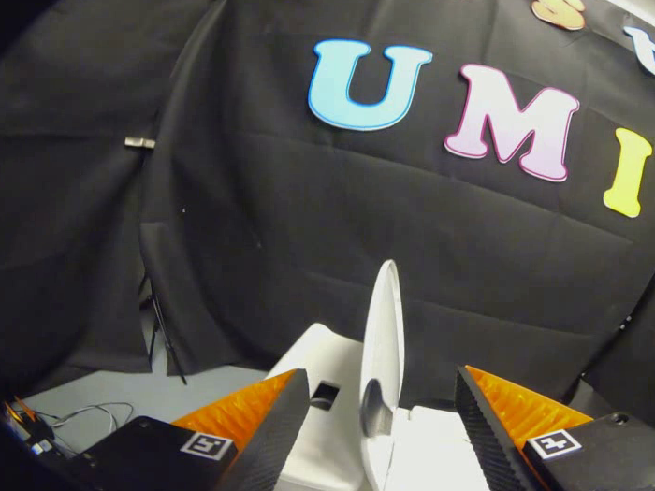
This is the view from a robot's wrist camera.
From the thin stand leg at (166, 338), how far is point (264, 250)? 58.4cm
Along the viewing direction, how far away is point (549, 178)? 63.7cm
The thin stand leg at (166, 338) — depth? 99.5cm
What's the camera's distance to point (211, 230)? 92.2cm
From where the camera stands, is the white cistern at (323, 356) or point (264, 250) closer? the white cistern at (323, 356)
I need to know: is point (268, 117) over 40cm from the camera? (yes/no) yes
